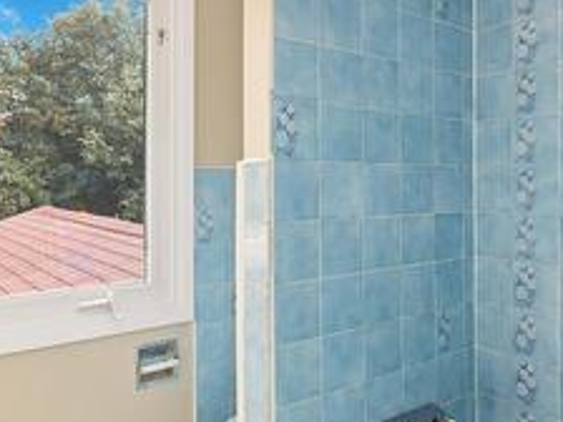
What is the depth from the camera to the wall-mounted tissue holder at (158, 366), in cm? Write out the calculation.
Edge pixels: (176, 339), (137, 388)
Physical size parallel to the image plane ~ 24.7 cm
Size in the image = sqrt((176 - 137)**2 + (388 - 339)**2) = 63 px
Focal length ~ 510 px
Distance = focal length * physical size / size in the image = 510 * 24.7 / 63 = 200.0 cm
